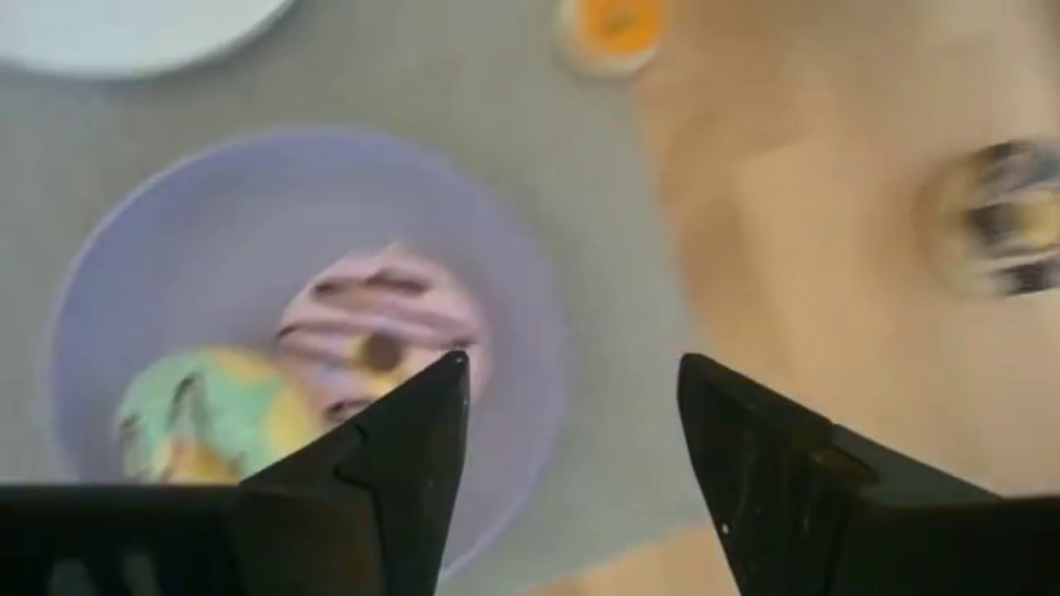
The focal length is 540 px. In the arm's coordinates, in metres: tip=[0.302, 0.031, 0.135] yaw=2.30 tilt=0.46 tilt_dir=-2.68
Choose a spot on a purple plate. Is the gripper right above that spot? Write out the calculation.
Purple plate: at (196, 262)
Going straight down, the gripper lands at: (515, 364)
Error right in the image ≈ -0.138 m
Error up in the image ≈ 0.044 m
Image right, in the arm's axes = (cos(yaw), sin(yaw)) = (cos(2.30), sin(2.30)) = (-0.666, 0.746)
Image up, in the arm's axes = (-sin(yaw), cos(yaw)) = (-0.746, -0.666)
Move = error right × image right + error up × image up = -0.138 × (-0.666, 0.746) + 0.044 × (-0.746, -0.666) = (0.059, -0.132) m
Target = tip + move = (0.302, 0.031) + (0.059, -0.132) = (0.361, -0.101) m
Distance to move = √(0.059² + (-0.132)²) = 0.145 m
Lined up (within 0.02 m)? 0.145 ≥ 0.02, so no
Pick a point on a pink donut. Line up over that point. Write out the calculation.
Pink donut: at (385, 312)
Going straight down, the gripper lands at: (515, 364)
Error right in the image ≈ -0.055 m
Error up in the image ≈ 0.022 m
Image right, in the arm's axes = (cos(yaw), sin(yaw)) = (cos(2.30), sin(2.30)) = (-0.666, 0.746)
Image up, in the arm's axes = (-sin(yaw), cos(yaw)) = (-0.746, -0.666)
Move = error right × image right + error up × image up = -0.055 × (-0.666, 0.746) + 0.022 × (-0.746, -0.666) = (0.020, -0.056) m
Target = tip + move = (0.302, 0.031) + (0.020, -0.056) = (0.322, -0.025) m
Distance to move = √(0.020² + (-0.056)²) = 0.059 m
Lined up before moving (within 0.02 m)? 0.059 ≥ 0.02, so no
